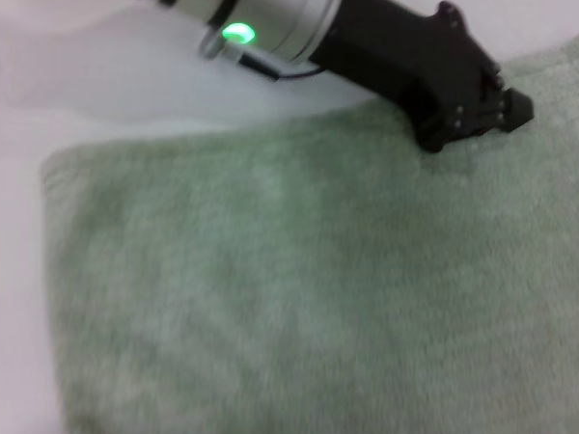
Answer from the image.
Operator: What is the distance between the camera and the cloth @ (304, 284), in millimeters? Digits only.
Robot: 308
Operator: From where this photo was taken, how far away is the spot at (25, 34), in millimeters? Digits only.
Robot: 373
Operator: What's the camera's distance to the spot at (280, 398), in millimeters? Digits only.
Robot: 281
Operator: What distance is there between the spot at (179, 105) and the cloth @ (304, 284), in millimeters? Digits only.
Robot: 135
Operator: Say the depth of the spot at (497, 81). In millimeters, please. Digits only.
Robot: 334
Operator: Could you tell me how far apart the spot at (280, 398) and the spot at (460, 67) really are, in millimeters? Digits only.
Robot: 199
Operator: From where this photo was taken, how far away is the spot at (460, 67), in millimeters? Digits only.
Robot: 320
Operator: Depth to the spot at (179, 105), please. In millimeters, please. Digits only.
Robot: 355
